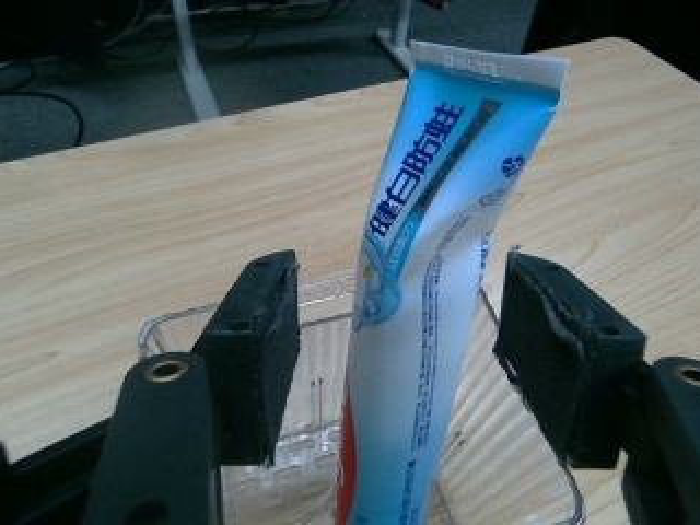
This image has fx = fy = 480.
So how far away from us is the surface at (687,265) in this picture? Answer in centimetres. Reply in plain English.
The estimated depth of the surface at (687,265) from the camera is 33 cm.
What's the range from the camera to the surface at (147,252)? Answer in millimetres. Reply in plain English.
From where the picture was taken, the surface at (147,252) is about 304 mm away.
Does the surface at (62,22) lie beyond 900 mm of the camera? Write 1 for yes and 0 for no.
1
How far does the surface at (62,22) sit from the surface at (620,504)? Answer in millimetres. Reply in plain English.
The surface at (620,504) and the surface at (62,22) are 1621 mm apart.
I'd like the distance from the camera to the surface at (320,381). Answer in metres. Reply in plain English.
The depth of the surface at (320,381) is 0.21 m.
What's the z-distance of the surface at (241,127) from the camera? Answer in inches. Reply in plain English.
The surface at (241,127) lies at roughly 15 in from the camera.
